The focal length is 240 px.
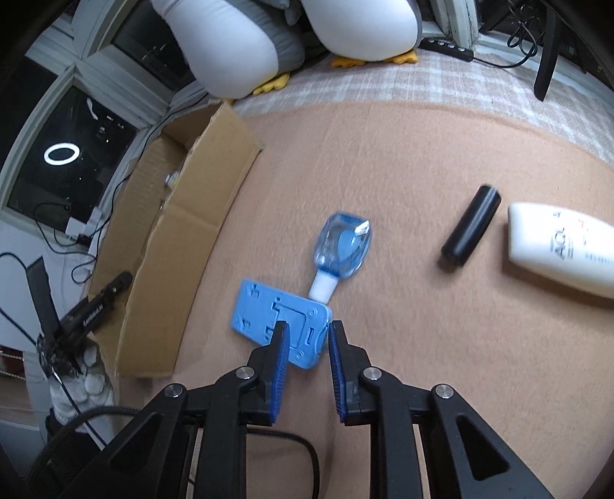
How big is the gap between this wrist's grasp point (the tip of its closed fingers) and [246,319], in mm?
49

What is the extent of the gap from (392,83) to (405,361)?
24.2 centimetres

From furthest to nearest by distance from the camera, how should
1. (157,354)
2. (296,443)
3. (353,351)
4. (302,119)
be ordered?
1. (302,119)
2. (157,354)
3. (296,443)
4. (353,351)

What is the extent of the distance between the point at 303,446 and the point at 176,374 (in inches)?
5.55

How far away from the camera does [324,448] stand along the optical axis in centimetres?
11.8

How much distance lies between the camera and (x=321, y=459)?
0.116 meters

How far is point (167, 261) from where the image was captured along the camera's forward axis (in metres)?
0.158

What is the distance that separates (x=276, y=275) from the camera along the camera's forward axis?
6.52 inches

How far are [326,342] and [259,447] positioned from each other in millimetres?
101

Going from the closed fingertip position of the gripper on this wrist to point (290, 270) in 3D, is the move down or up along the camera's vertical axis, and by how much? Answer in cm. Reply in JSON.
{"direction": "up", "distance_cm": 3.4}

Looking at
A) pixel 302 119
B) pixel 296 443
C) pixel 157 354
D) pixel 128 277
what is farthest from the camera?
pixel 128 277

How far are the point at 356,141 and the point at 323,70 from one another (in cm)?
15.9

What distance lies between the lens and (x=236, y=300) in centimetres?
17.6

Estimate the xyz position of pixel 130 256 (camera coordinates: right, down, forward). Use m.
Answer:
(-0.244, -0.014, 0.258)

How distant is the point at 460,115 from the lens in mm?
134

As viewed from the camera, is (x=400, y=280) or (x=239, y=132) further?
(x=239, y=132)

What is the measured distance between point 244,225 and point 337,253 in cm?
9.6

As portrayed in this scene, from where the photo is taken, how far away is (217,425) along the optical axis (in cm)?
4.9

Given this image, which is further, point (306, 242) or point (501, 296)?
point (306, 242)

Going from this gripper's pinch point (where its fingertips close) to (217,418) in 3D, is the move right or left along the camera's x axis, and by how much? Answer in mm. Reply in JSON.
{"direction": "left", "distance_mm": 26}

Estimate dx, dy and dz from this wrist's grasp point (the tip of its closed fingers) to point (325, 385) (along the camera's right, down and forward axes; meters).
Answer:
(0.010, 0.035, 0.001)

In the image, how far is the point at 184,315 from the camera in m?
0.187

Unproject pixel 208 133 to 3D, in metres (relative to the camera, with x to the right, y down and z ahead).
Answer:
(-0.078, -0.105, 0.153)

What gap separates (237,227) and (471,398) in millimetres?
211

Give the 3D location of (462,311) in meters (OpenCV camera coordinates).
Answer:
(0.085, 0.025, 0.109)

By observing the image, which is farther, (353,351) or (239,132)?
(239,132)

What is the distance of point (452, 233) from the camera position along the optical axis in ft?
0.371
